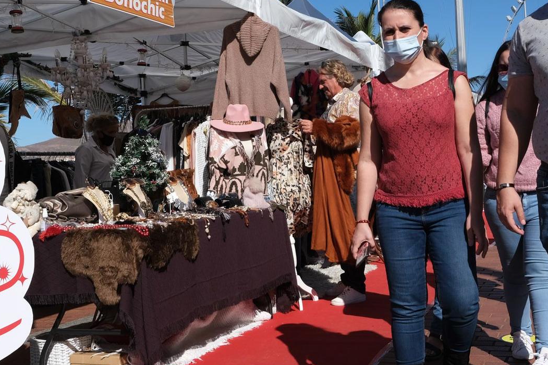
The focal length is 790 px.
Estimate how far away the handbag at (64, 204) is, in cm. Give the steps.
Opposite edges: (47, 215), (93, 205)
Physical size ≈ 29.9 cm
Size in pixels = √((93 - 47)² + (215 - 205)²) = 47 px
Distance from the camera = focal length × physical size / size in pixels = 790 × 29.9 / 47 = 502.6 cm
